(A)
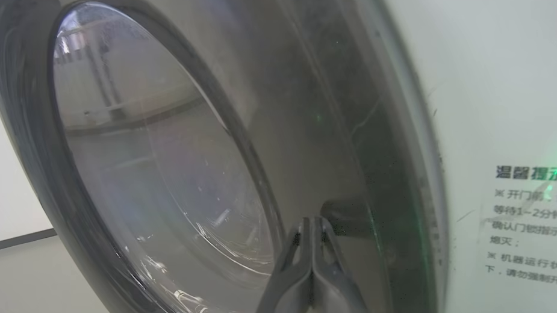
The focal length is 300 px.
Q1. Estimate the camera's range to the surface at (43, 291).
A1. 93.7 centimeters

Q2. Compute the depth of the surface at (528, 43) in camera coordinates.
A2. 7.3 centimeters

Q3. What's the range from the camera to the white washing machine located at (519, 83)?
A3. 7.6 centimeters

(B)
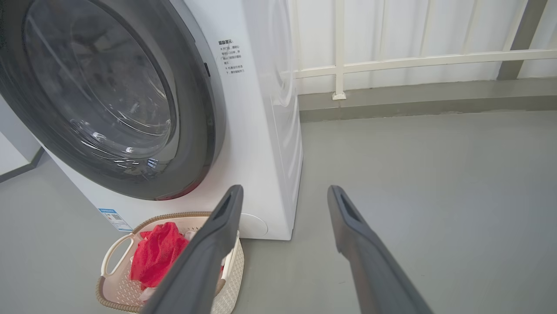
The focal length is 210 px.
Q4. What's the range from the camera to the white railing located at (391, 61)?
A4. 97.7 centimeters

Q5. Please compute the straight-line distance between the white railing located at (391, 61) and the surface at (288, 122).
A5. 75.2 centimeters

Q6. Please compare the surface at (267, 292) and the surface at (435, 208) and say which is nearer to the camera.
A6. The surface at (267, 292)

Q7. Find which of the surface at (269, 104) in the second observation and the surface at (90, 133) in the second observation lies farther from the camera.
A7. The surface at (90, 133) in the second observation

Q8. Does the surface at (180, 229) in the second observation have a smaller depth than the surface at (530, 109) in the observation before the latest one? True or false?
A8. False

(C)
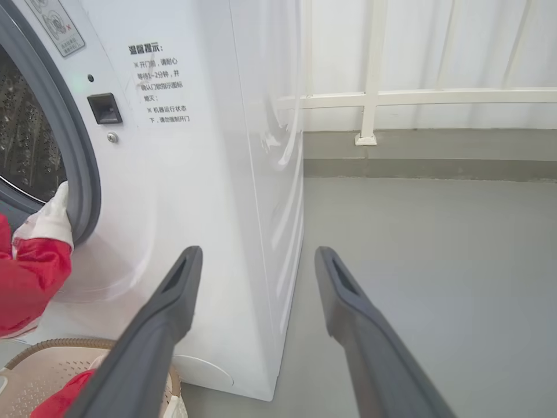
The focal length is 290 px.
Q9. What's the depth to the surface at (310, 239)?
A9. 70.9 centimeters

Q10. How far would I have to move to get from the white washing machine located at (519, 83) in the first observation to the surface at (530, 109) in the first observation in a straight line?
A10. 0.8 centimeters

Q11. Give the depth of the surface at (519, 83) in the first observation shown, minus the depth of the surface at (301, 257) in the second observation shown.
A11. -44.1 centimeters

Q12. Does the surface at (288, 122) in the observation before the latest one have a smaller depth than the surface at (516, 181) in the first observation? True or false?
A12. False

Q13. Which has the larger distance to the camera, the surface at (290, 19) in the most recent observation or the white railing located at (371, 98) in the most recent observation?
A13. The white railing located at (371, 98) in the most recent observation

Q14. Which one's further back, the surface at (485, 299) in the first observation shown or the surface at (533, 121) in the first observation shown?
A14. The surface at (485, 299) in the first observation shown

